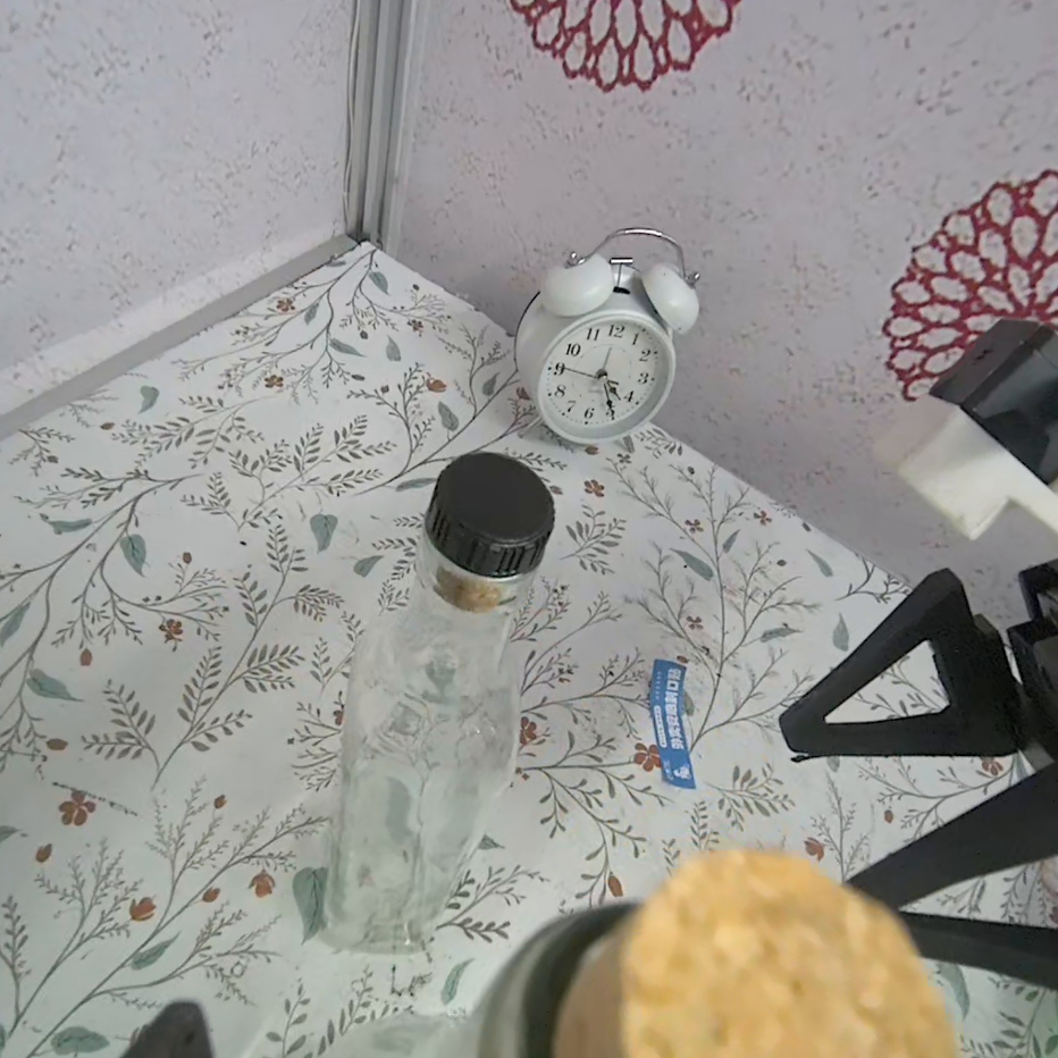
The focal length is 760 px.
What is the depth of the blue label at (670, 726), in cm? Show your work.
True size ≈ 7.4 cm
Edges: (665, 659), (676, 787)
Apparent size = √((676 − 665)² + (787 − 659)²) = 128 px
Distance from the camera = focal length × true size / apparent size = 760 × 7.4 / 128 = 43.9 cm
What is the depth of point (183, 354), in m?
0.57
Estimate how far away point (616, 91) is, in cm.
57.1
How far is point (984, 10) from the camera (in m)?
0.44
